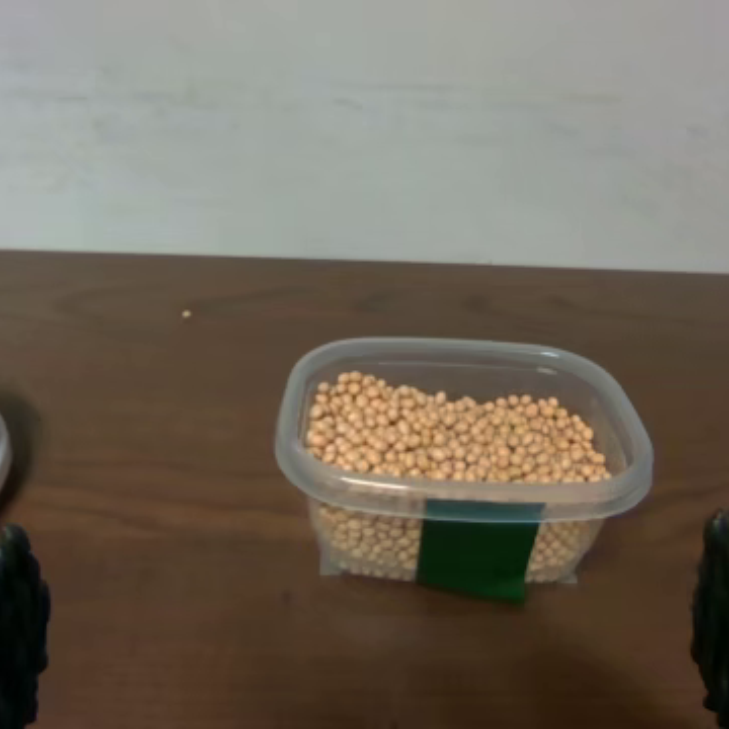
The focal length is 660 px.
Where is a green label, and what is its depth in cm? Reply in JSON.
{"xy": [476, 535], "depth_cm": 26.6}
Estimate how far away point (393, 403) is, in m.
0.322
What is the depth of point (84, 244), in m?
0.615
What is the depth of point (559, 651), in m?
0.271
